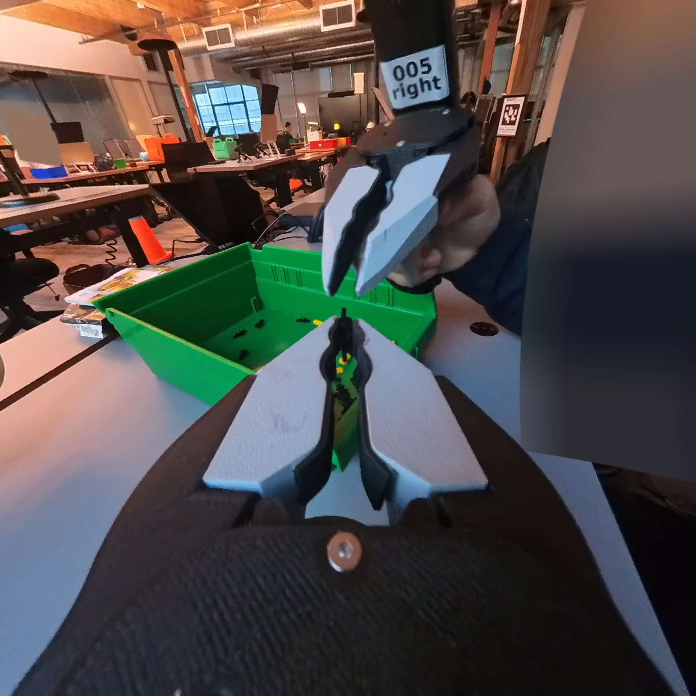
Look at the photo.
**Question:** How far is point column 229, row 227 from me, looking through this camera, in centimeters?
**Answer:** 78.5 centimeters

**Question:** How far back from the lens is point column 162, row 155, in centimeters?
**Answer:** 443.3 centimeters

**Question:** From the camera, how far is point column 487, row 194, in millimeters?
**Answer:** 208 millimeters

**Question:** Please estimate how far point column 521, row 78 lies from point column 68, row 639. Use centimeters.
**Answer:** 387.3 centimeters

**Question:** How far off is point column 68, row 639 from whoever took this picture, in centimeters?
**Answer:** 4.4 centimeters

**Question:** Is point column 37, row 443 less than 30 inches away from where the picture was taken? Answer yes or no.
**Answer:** Yes

